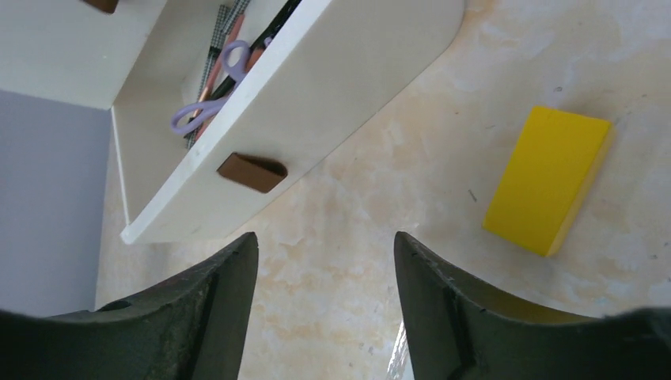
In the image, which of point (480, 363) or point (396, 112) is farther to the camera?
point (396, 112)

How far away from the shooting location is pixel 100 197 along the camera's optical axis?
0.596 m

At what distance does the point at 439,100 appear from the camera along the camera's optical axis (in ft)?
0.574

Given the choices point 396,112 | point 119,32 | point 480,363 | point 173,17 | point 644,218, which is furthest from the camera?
point 173,17

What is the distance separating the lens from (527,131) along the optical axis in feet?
0.409

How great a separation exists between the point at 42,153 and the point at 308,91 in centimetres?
57.7

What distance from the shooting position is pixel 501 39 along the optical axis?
0.511 ft

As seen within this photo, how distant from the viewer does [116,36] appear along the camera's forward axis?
23.5 cm

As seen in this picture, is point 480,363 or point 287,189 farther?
point 287,189

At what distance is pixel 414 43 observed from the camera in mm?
162

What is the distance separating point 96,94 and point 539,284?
0.333 m

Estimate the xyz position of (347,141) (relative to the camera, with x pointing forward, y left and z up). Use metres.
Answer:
(0.214, -0.007, 0.032)

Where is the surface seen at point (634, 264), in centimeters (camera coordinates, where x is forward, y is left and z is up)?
(12.2, -10.8, -2.6)

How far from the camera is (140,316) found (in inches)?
2.39

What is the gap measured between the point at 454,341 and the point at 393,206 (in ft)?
0.382

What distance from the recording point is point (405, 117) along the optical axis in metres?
0.188

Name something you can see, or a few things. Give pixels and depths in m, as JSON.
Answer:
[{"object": "open drawer", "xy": [332, 103], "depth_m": 0.178}]

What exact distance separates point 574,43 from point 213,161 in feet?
0.581
